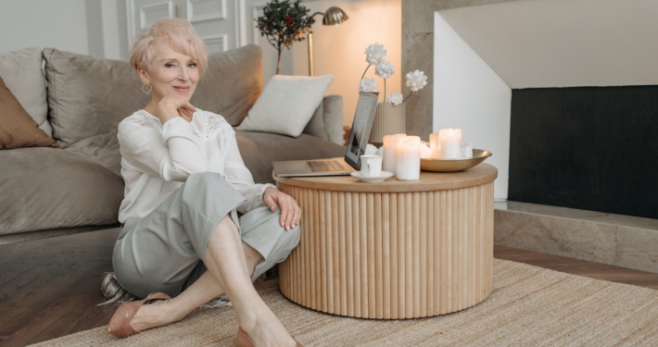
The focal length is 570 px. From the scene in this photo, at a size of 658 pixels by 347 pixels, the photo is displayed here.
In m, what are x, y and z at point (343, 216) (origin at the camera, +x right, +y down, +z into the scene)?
(0.04, 0.12, 1.57)

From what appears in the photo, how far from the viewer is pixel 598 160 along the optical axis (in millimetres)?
2543

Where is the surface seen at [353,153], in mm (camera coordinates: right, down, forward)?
(78, -65, 1810)

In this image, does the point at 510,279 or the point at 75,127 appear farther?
the point at 75,127

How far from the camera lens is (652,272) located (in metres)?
2.13

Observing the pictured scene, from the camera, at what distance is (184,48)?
172 cm

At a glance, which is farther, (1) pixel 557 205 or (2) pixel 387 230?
(1) pixel 557 205

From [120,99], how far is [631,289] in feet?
7.34

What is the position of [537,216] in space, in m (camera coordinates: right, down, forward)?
(0.92, 0.19, 2.50)

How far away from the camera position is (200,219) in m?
1.41

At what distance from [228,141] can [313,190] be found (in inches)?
14.7

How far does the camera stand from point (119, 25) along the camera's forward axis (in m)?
5.57

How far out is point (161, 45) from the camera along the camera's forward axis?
1.71 metres

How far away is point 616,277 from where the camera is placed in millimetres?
2068

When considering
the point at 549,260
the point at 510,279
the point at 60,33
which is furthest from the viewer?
the point at 60,33

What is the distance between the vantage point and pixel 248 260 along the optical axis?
162 centimetres

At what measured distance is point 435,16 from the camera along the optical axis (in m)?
2.67

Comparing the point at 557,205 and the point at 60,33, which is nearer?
the point at 557,205

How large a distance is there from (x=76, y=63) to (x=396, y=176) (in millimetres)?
1751

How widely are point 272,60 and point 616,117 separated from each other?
245 centimetres

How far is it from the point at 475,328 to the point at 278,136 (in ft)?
4.61

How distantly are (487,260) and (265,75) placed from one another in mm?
2877

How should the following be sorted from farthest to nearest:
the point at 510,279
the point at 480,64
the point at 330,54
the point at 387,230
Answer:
the point at 330,54 > the point at 480,64 > the point at 510,279 > the point at 387,230
